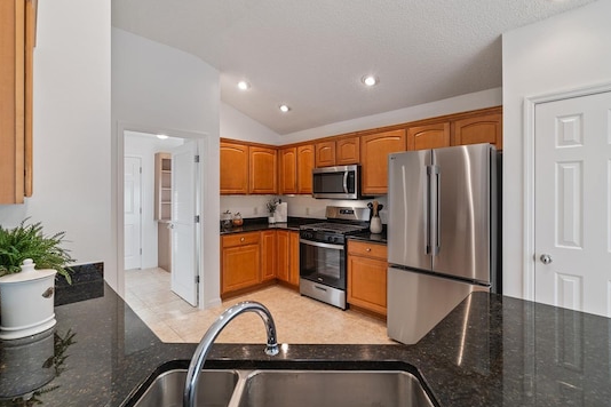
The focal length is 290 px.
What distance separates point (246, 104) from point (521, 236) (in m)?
3.53

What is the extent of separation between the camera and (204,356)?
0.58 meters

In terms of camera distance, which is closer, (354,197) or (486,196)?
(486,196)

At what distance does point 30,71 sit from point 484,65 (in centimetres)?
302

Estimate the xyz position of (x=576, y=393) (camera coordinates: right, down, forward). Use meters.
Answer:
(0.63, 0.44, 0.68)

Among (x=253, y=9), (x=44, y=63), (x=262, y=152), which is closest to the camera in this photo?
(x=44, y=63)

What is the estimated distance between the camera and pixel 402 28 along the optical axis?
225 centimetres

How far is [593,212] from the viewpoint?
1.79 m

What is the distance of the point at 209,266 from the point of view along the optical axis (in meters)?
3.40

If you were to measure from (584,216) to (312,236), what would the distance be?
2512 millimetres

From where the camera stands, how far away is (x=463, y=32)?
7.20ft

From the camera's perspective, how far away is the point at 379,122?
372 centimetres

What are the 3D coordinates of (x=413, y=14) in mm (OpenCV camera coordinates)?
(795, -1394, 2105)

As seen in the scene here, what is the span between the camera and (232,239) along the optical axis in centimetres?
371

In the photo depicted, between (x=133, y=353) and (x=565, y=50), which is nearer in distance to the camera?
(x=133, y=353)

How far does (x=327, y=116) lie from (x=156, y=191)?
11.0 feet

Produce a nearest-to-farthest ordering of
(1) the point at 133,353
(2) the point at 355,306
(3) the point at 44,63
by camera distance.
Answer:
1. (1) the point at 133,353
2. (3) the point at 44,63
3. (2) the point at 355,306

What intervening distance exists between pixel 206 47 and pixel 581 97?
3.10m

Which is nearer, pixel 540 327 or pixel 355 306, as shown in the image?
pixel 540 327

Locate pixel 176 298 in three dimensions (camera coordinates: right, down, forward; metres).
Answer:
(-1.63, 1.21, 3.72)

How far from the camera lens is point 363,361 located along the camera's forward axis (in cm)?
83

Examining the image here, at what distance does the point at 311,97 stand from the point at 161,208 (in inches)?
133

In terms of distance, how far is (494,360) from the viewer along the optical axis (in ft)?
2.70
